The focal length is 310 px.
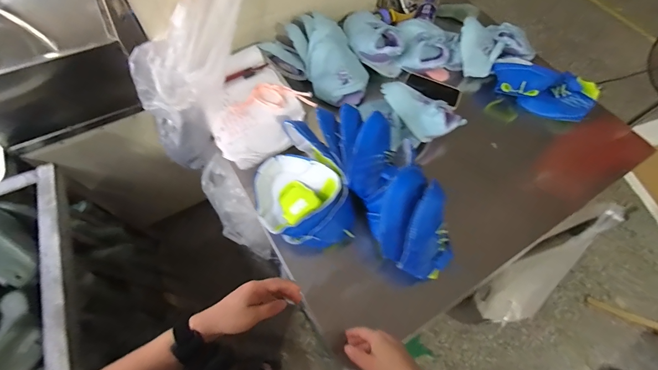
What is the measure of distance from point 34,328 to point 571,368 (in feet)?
5.70

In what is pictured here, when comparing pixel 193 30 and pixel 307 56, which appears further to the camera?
pixel 307 56

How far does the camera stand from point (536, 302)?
95.1cm

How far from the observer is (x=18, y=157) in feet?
2.86

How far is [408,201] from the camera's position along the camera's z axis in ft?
1.84

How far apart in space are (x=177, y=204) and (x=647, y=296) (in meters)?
2.19

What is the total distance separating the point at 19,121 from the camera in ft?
2.87

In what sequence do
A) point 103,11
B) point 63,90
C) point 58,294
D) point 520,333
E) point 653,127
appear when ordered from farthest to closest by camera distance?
point 653,127 > point 520,333 > point 63,90 > point 103,11 > point 58,294

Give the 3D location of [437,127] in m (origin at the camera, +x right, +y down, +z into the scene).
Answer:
(0.265, -0.139, 0.753)

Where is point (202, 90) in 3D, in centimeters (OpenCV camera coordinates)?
(-25.7, -19.3, 63.0)

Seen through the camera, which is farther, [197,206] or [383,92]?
[197,206]

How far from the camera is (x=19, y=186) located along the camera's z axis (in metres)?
0.74

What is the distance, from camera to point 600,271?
4.775 ft

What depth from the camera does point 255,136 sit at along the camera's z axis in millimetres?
706

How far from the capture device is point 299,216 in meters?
0.63

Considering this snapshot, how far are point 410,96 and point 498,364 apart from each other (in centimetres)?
124.2

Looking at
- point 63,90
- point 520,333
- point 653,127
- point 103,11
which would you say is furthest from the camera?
point 653,127

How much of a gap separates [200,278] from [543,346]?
58.42 inches

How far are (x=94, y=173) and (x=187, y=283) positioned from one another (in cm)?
54.2

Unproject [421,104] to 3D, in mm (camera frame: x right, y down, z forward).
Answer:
(228, -198, 760)

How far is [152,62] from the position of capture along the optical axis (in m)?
0.60

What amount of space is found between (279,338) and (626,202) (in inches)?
73.92

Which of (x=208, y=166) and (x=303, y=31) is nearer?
(x=303, y=31)
